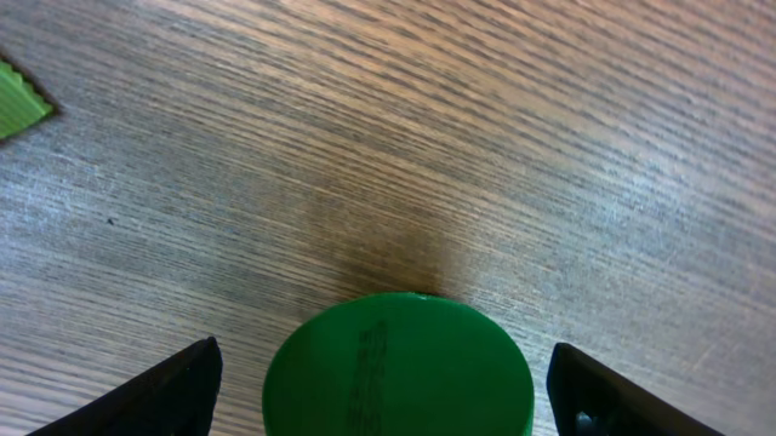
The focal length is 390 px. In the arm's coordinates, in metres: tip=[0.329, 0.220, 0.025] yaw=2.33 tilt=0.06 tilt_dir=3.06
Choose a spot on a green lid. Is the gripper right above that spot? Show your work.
Green lid: pixel (400, 367)
Going straight down, the gripper lands at: (383, 361)
Gap right in the picture ≈ 0.004 m
Gap up in the picture ≈ -0.002 m
Picture right, in the arm's axes = (cos(yaw), sin(yaw)) = (cos(2.33), sin(2.33)) = (-0.688, 0.725)
Picture up, in the arm's axes = (-sin(yaw), cos(yaw)) = (-0.725, -0.688)
Move = gap right × picture right + gap up × picture up = 0.004 × (-0.688, 0.725) + (-0.002) × (-0.725, -0.688) = (-0.001, 0.004) m
Target = tip + move = (0.329, 0.220) + (-0.001, 0.004) = (0.328, 0.224) m
Distance to move = √((-0.001)² + 0.004²) = 0.004 m
Lined up (within 0.02 m)? 0.004 < 0.02, so yes
